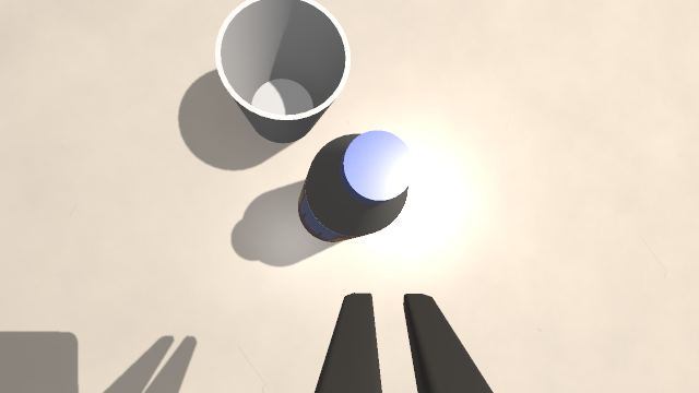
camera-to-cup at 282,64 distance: 0.342 m
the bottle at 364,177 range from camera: 0.194 m
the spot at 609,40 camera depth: 0.416 m
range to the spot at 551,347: 0.371 m
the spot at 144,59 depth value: 0.352 m
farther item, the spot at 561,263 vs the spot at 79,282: the spot at 561,263
